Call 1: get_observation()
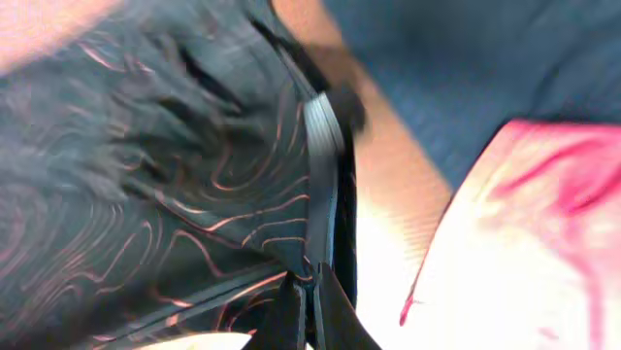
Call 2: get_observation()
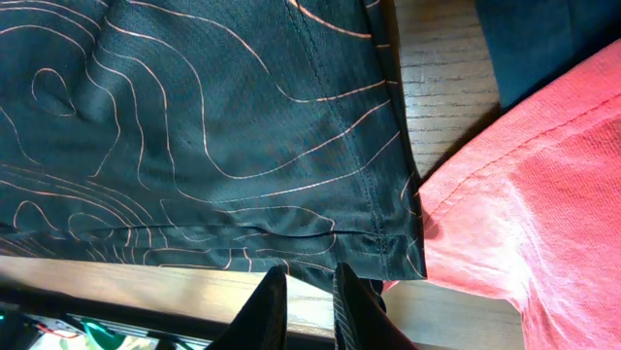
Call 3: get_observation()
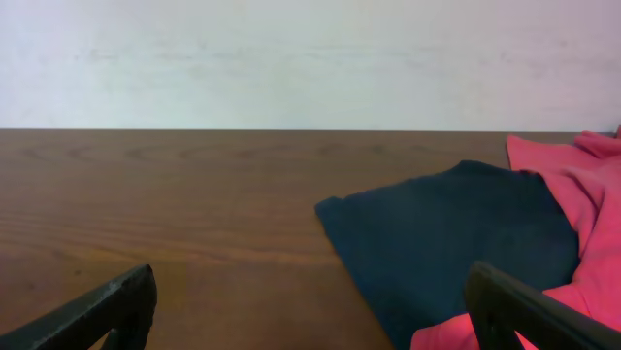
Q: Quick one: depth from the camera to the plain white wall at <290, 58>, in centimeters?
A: The distance between the lens and the plain white wall at <290, 58> is 54.6 centimetres.
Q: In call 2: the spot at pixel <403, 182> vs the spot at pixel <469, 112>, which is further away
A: Seen from the camera, of the spot at pixel <403, 182> and the spot at pixel <469, 112> the further one is the spot at pixel <403, 182>.
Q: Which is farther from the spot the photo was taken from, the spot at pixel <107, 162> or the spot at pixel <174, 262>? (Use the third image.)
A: Between the spot at pixel <174, 262> and the spot at pixel <107, 162>, the one that lies farther from the camera is the spot at pixel <107, 162>.
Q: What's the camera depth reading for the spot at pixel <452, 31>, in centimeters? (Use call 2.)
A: From where the picture was taken, the spot at pixel <452, 31> is about 9.1 centimetres away.
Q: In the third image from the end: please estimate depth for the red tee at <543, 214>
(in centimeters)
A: The depth of the red tee at <543, 214> is 21.1 centimetres.
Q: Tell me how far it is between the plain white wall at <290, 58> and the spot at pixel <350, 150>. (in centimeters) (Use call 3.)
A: Going straight from the plain white wall at <290, 58> to the spot at pixel <350, 150> covers 19.0 centimetres.
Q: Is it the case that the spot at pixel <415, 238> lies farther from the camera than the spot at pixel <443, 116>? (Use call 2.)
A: Yes.
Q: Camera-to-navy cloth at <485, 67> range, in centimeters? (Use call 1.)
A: In camera coordinates, the navy cloth at <485, 67> has a depth of 23.6 centimetres.
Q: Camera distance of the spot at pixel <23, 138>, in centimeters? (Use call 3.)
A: From the lens, the spot at pixel <23, 138> is about 60.0 centimetres away.
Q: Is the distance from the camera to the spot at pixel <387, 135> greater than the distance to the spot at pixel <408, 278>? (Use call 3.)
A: Yes.
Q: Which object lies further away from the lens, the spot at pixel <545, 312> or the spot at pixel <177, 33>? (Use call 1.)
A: Between the spot at pixel <545, 312> and the spot at pixel <177, 33>, the object deeper in the scene is the spot at pixel <177, 33>.
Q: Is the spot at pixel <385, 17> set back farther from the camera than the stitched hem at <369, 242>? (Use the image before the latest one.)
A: No.
